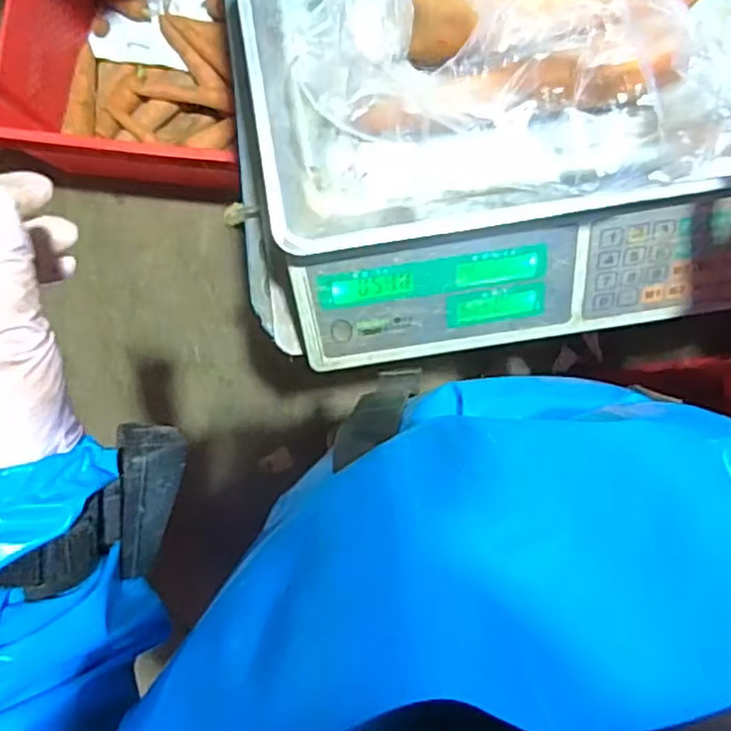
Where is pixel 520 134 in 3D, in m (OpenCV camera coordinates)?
(0.095, -0.143, 0.413)

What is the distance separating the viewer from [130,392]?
53.65 inches

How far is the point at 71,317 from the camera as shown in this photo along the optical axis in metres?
1.34

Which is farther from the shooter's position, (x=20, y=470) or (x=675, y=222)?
(x=675, y=222)

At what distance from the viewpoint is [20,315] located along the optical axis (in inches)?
10.34

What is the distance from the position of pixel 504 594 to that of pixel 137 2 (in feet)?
4.65

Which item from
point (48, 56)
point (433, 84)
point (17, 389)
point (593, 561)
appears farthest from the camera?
point (48, 56)

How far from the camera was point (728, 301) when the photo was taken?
1.667ft

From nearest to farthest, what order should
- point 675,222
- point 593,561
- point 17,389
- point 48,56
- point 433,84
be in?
point 593,561 → point 17,389 → point 433,84 → point 675,222 → point 48,56

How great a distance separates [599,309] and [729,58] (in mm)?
186

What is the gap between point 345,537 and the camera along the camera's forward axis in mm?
230

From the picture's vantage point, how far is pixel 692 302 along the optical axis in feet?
1.66

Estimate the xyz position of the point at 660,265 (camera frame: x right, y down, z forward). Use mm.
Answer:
(206, -72, 478)

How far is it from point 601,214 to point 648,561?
11.66 inches

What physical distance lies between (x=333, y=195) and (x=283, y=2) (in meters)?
0.13

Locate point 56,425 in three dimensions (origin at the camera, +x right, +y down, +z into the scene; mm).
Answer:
(-126, 23, 291)

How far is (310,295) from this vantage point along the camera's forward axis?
46.9 cm

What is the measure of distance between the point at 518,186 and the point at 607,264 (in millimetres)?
98

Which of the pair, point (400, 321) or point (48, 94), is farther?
point (48, 94)

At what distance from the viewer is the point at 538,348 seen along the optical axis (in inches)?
51.37

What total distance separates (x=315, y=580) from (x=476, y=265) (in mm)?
290

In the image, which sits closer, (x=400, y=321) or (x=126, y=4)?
(x=400, y=321)

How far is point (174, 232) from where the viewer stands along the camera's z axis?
1355 mm
